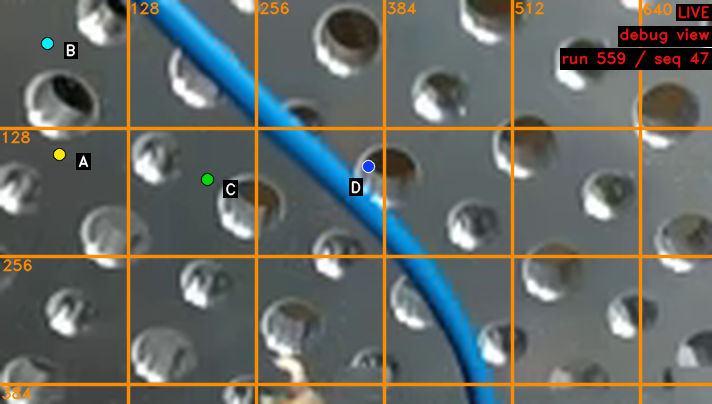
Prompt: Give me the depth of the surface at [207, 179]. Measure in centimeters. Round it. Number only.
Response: 18

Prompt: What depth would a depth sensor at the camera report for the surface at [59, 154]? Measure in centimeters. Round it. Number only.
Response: 18

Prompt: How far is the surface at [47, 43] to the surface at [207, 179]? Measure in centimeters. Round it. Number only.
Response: 3

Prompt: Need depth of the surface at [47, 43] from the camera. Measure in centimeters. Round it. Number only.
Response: 17

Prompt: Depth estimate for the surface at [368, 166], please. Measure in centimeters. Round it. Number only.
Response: 18

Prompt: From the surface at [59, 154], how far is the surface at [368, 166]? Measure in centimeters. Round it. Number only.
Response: 4

